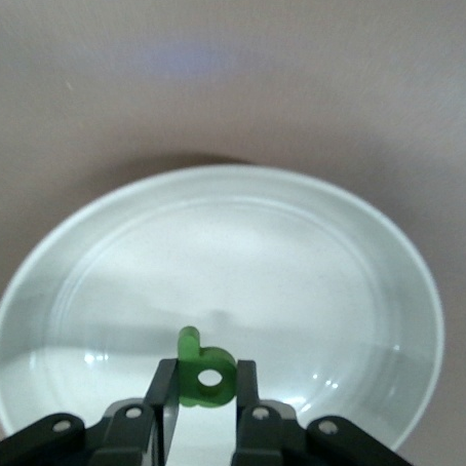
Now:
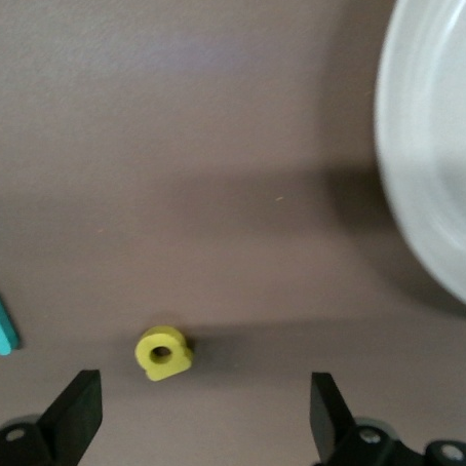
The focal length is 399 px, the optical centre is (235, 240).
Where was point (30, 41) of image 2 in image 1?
out of view
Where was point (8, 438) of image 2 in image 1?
on the gripper
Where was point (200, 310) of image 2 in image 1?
out of view
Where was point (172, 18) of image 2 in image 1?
out of view
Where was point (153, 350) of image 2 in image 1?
out of view
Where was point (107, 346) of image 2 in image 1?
out of view
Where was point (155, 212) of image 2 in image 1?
out of view
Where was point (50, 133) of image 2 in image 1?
out of view
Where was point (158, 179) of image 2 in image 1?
out of view
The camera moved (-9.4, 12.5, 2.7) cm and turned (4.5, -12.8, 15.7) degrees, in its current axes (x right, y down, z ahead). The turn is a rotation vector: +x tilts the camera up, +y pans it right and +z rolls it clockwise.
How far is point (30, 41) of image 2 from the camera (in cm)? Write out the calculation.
Same point in image 1: out of view, so can't triangulate
Estimated depth ≈ 16.5 cm
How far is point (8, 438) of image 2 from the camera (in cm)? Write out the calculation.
Same point in image 1: it moves with the camera, so can't triangulate
Estimated depth ≈ 10.5 cm
